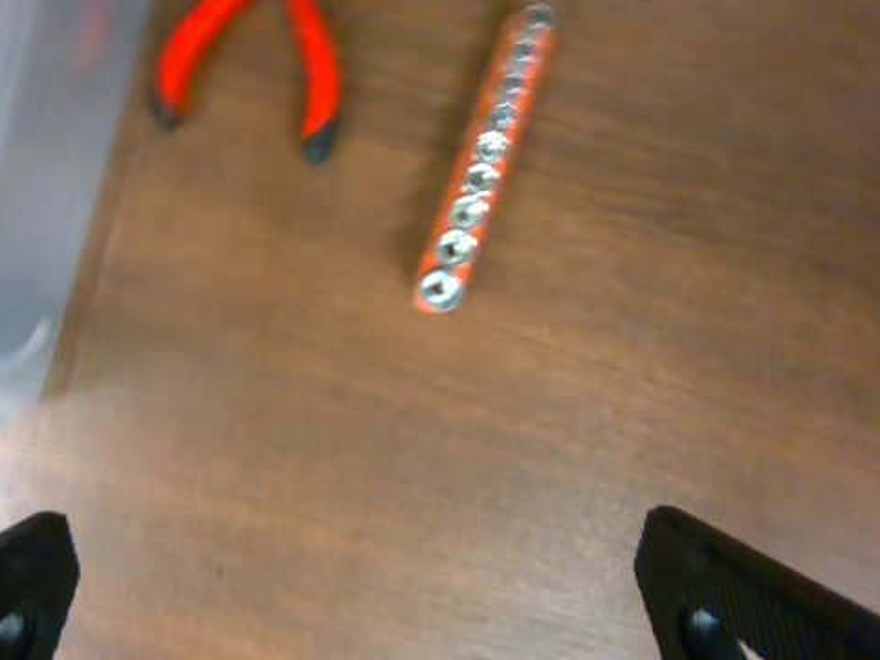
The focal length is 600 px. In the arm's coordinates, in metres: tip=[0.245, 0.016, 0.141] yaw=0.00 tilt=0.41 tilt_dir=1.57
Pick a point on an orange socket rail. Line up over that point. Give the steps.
Orange socket rail: pixel (525, 46)
Going straight down, the gripper lands at: (359, 395)
Gap right in the image ≈ 0.062 m
Gap up in the image ≈ 0.137 m
Image right, in the arm's axes = (cos(yaw), sin(yaw)) = (cos(0.00), sin(0.00)) = (1.000, 0.000)
Image up, in the arm's axes = (-sin(yaw), cos(yaw)) = (0.000, 1.000)
Move = gap right × image right + gap up × image up = 0.062 × (1.000, 0.000) + 0.137 × (0.000, 1.000) = (0.062, 0.137) m
Goal = tip + move = (0.245, 0.016) + (0.062, 0.137) = (0.307, 0.153) m
Length of the move = √(0.062² + 0.137²) = 0.150 m
Lined up before moving (within 0.02 m)? 0.150 ≥ 0.02, so no
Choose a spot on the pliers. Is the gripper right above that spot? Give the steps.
Pliers: pixel (198, 30)
Going straight down, the gripper lands at: (359, 395)
Gap right in the image ≈ -0.063 m
Gap up in the image ≈ 0.140 m
Image right, in the arm's axes = (cos(yaw), sin(yaw)) = (cos(0.00), sin(0.00)) = (1.000, 0.000)
Image up, in the arm's axes = (-sin(yaw), cos(yaw)) = (0.000, 1.000)
Move = gap right × image right + gap up × image up = -0.063 × (1.000, 0.000) + 0.140 × (0.000, 1.000) = (-0.063, 0.140) m
Goal = tip + move = (0.245, 0.016) + (-0.063, 0.140) = (0.182, 0.156) m
Length of the move = √((-0.063)² + 0.140²) = 0.154 m
Lined up (within 0.02 m)? 0.154 ≥ 0.02, so no
